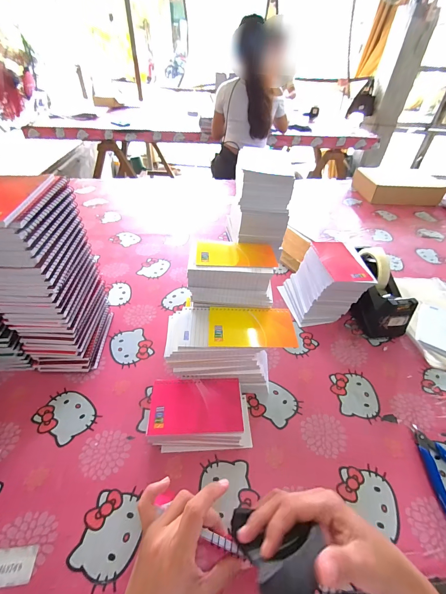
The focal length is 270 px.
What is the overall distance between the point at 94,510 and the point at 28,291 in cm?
28.7

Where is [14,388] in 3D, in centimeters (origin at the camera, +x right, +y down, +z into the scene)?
(-34.7, 15.2, 44.8)

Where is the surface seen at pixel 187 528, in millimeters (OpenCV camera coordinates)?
(-31, 201, 234)

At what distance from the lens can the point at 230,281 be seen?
43.0 cm

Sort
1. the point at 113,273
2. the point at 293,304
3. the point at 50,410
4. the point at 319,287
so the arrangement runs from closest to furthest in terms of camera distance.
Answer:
1. the point at 50,410
2. the point at 319,287
3. the point at 293,304
4. the point at 113,273

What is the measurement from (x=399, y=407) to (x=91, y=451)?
482 mm

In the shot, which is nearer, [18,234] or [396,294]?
[18,234]

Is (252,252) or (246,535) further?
(252,252)

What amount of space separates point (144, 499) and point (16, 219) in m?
0.32

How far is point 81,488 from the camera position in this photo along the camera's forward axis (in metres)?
0.35

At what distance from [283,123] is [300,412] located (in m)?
1.86

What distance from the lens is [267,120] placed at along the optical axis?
155.5cm

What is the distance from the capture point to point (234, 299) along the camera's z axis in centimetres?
44.6

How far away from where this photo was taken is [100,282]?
0.49 m

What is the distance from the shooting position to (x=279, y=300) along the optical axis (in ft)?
2.03

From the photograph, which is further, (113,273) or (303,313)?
(113,273)

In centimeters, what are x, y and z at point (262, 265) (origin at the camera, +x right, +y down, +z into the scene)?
(6.2, -5.0, 42.6)

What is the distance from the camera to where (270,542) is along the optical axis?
22.5 centimetres

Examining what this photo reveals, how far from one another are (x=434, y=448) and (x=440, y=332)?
270 mm

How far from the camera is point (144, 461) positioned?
37.4 cm

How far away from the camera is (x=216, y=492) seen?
255 millimetres

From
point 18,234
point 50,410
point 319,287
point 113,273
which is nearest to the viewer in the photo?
point 18,234

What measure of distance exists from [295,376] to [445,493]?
9.24 inches
